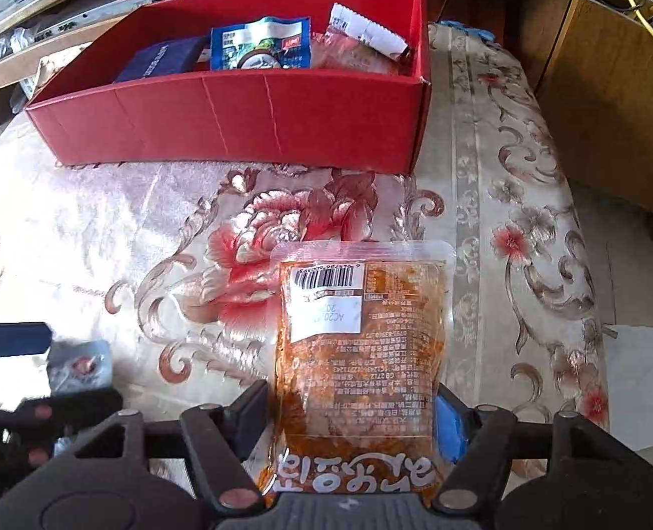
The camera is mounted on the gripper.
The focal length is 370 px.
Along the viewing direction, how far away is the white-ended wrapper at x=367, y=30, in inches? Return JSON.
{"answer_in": 8.7}
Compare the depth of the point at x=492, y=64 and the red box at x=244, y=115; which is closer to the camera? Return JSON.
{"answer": "red box at x=244, y=115"}
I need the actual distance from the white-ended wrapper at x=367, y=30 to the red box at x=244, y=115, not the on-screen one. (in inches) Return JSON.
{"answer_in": 4.3}
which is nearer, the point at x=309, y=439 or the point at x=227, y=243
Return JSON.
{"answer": "point at x=309, y=439"}
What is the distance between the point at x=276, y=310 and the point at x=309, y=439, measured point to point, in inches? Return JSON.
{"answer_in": 2.9}
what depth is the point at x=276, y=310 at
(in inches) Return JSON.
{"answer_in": 7.1}
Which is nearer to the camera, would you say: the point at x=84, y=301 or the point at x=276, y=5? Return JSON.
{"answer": "point at x=84, y=301"}
